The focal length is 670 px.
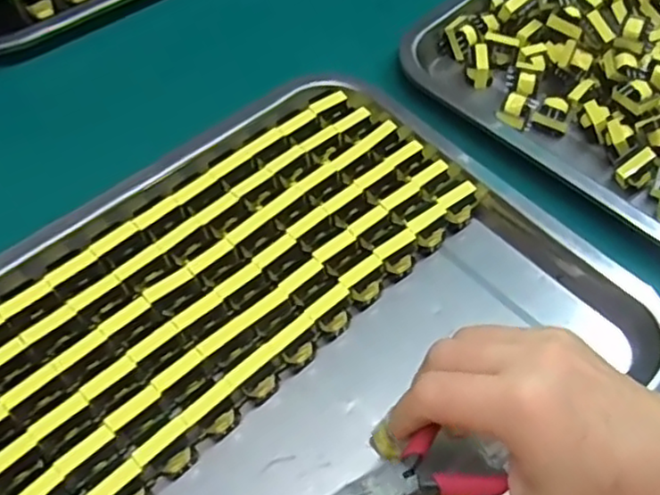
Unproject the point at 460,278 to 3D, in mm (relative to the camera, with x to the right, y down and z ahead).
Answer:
(76, 18, 377)

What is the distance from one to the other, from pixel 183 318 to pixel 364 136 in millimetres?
152

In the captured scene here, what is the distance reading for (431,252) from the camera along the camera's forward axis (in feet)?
1.26

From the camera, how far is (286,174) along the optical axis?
1.311 ft

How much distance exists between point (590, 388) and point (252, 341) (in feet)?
0.56

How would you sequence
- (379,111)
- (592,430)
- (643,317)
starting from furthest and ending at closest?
(379,111), (643,317), (592,430)

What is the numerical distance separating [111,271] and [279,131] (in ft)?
0.41

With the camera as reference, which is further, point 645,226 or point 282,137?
point 282,137

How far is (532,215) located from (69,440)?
25.8cm

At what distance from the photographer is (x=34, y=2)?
486 millimetres

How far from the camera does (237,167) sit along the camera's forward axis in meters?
0.40

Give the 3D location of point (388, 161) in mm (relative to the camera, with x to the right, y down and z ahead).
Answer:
(37, -51, 397)

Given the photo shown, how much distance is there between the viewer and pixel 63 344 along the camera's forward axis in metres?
0.35

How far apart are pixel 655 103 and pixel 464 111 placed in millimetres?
125

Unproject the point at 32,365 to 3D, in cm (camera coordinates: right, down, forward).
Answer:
(-13.6, 5.5, 34.6)

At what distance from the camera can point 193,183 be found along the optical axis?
1.281 ft

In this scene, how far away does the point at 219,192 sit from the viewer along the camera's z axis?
0.40m

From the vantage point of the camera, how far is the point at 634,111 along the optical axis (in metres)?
0.40

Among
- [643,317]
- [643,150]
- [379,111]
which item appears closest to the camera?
[643,317]

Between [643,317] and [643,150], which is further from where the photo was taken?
[643,150]

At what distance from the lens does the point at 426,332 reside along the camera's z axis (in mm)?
360

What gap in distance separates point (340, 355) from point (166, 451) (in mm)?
98

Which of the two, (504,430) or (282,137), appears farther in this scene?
(282,137)
